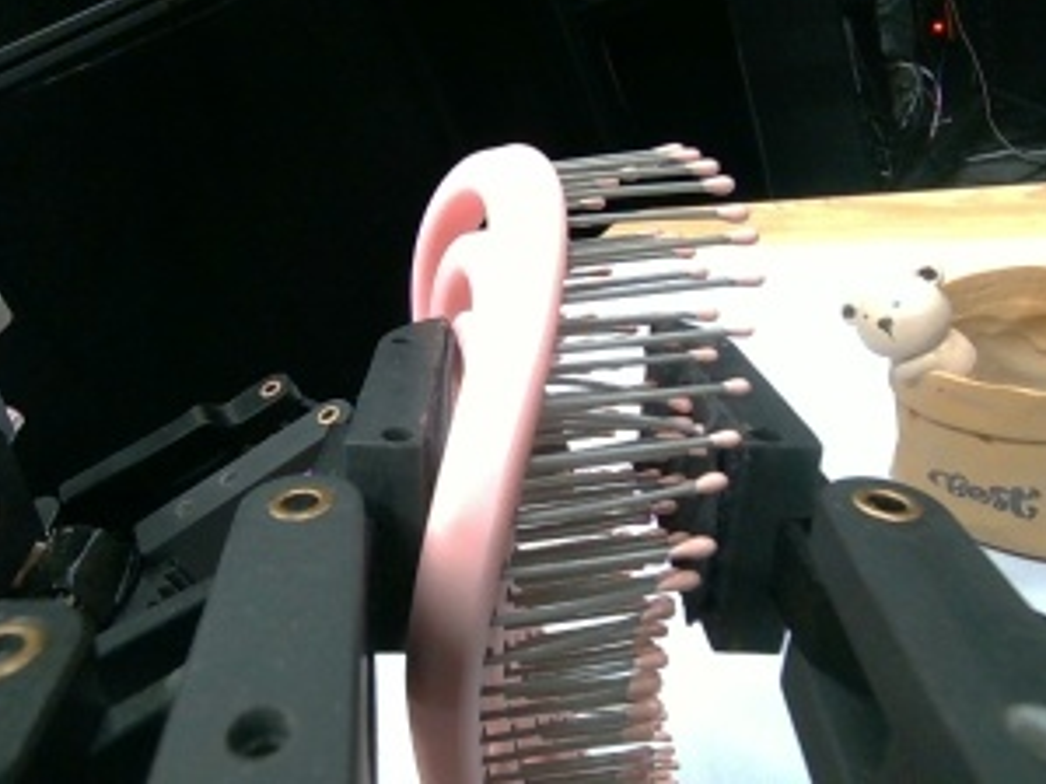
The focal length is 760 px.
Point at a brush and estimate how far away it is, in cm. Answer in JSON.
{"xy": [554, 565], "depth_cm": 8.7}
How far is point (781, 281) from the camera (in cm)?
46.4
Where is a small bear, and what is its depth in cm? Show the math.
Location: (900, 320)
Edge pixels: (891, 291), (928, 370)
Size in the image = sqrt((928 - 891)^2 + (370 - 291)^2) = 87 px
Physical size: about 2.8 cm
Distance from the camera = focal length * physical size / size in the image = 760 * 2.8 / 87 = 24.5 cm
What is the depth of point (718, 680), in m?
0.269
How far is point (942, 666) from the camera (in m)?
0.053
